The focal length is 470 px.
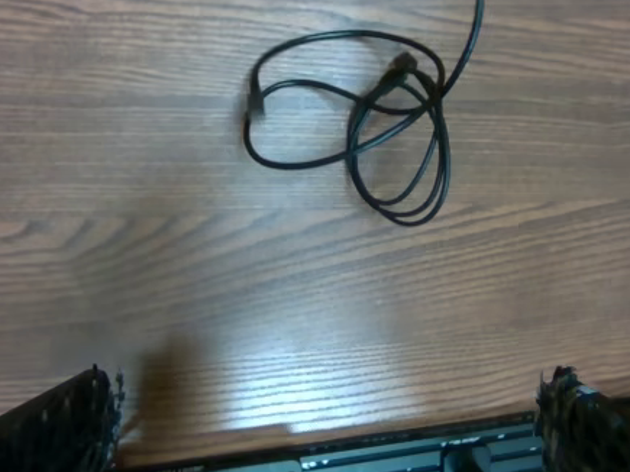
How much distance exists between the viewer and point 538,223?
42.5 cm

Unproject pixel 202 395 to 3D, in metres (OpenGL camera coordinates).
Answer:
(-0.093, -0.132, -0.392)

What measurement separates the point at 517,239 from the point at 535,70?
152 millimetres

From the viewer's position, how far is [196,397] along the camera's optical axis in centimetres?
39.2

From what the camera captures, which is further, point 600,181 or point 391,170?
point 600,181

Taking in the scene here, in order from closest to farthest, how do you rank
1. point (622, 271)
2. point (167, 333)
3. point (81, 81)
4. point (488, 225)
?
point (81, 81) < point (167, 333) < point (488, 225) < point (622, 271)

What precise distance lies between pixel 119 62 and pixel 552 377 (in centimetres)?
47.0

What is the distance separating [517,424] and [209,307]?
0.30 meters

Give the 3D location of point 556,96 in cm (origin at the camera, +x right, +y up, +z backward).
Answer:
(21.8, 12.6, -41.2)

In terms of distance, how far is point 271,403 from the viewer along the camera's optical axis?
0.40m

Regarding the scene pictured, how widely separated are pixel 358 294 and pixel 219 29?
9.40 inches

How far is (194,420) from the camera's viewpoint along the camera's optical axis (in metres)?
0.39

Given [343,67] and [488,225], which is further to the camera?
[488,225]

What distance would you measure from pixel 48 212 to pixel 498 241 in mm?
371

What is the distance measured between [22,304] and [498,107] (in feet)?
1.36

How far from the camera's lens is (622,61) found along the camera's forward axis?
1.371 ft

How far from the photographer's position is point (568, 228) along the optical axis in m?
0.43

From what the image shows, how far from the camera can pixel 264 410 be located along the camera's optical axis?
0.40 m

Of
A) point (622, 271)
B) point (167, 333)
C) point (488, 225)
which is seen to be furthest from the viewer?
point (622, 271)

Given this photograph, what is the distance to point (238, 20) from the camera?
35.8 cm

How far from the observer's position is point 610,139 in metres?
0.43

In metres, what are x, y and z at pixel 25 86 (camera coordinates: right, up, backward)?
(-0.206, 0.107, -0.340)
